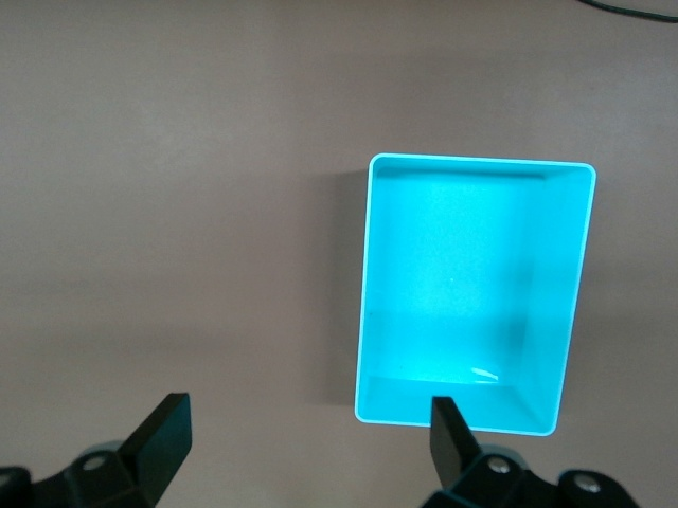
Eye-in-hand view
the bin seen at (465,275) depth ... 21.8 inches
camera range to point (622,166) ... 20.4 inches
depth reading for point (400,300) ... 22.3 inches
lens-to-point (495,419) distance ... 19.9 inches
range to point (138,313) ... 23.5 inches
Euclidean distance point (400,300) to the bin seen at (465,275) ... 3.7 inches
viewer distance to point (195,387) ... 24.1 inches
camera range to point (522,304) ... 21.8 inches
